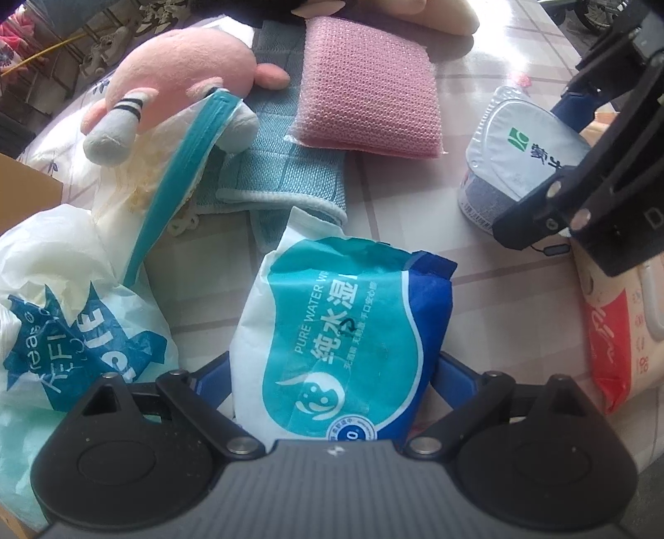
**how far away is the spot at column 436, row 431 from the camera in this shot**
6.3 centimeters or so.

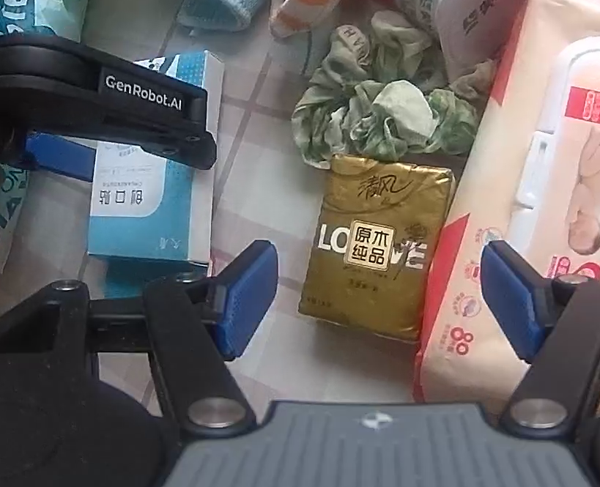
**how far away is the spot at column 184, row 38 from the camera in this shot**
32.7 centimeters or so.

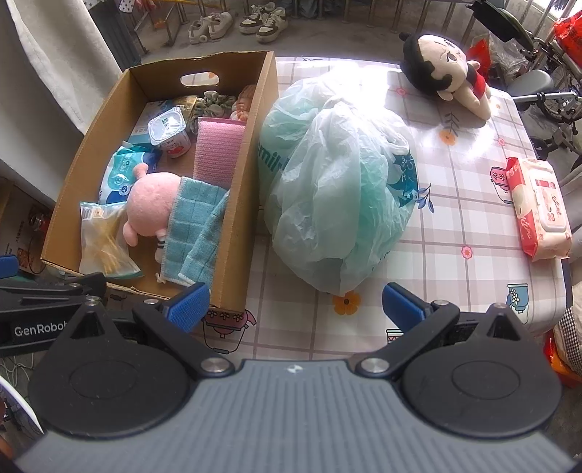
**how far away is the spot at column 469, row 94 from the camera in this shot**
40.1 centimeters or so.

